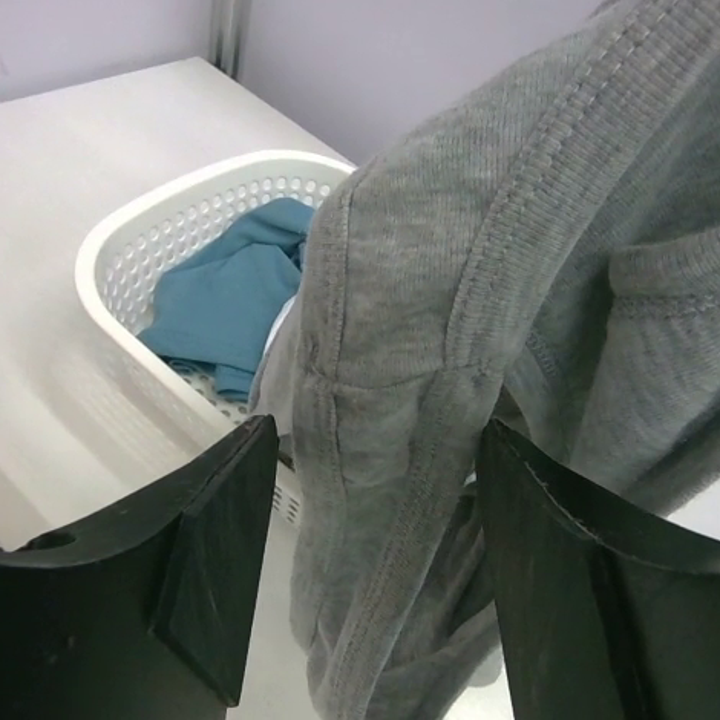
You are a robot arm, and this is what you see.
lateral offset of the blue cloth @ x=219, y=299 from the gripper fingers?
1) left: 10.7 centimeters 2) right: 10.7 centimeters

1)

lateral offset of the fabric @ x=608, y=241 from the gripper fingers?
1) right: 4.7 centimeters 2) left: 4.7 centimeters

1)

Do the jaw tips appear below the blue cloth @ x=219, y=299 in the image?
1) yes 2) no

1)

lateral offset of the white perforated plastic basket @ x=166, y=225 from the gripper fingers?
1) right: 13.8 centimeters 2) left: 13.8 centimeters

2)

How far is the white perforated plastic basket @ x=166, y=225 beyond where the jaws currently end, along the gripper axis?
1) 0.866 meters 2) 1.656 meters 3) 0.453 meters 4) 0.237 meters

4)

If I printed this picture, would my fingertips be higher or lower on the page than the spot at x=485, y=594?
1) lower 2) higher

2)

